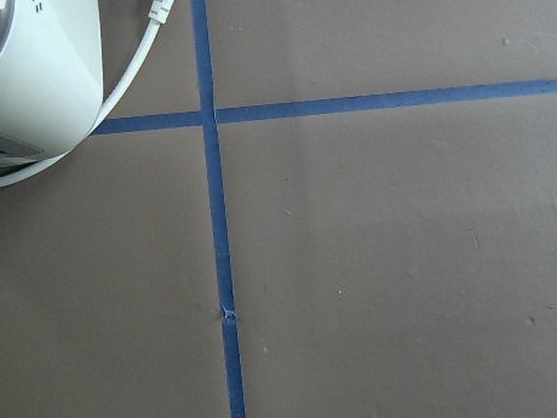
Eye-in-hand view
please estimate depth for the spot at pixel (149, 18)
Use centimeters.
It's 37.3 cm away.

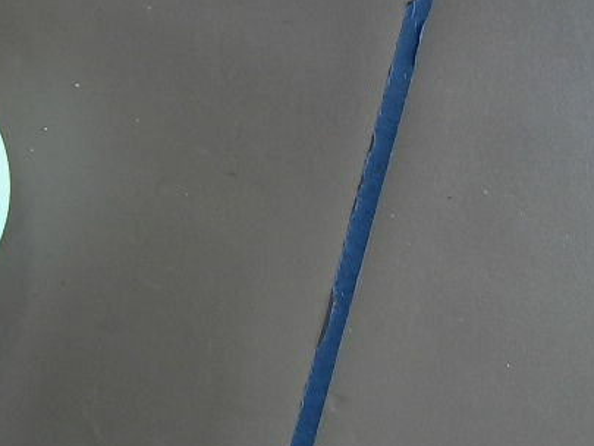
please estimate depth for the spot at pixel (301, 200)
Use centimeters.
It's 30.2 cm away.

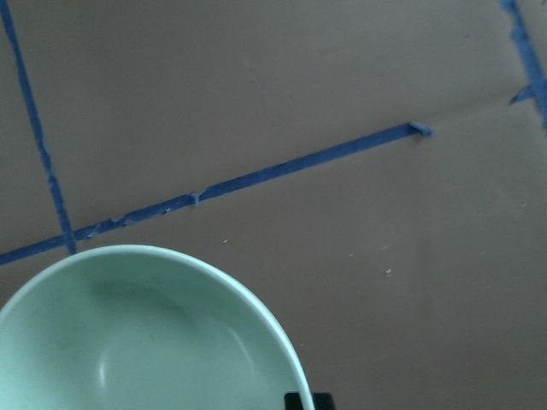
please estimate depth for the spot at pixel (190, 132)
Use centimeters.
It's 32.8 cm away.

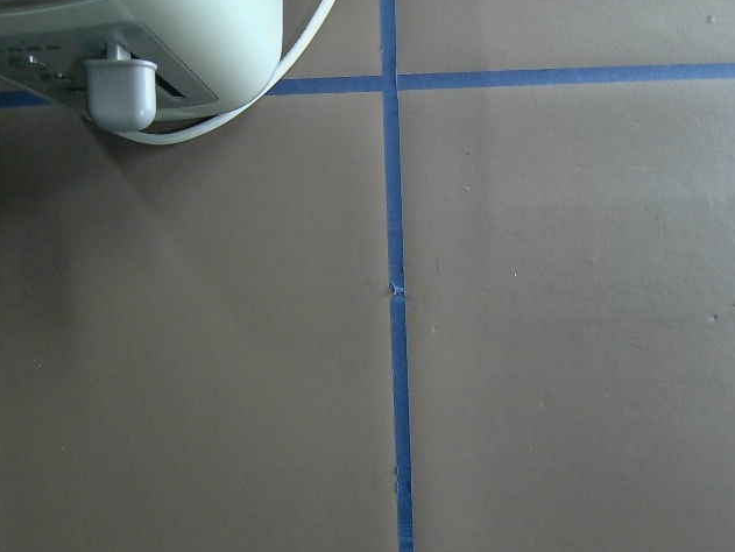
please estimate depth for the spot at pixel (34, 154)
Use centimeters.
It's 34.8 cm away.

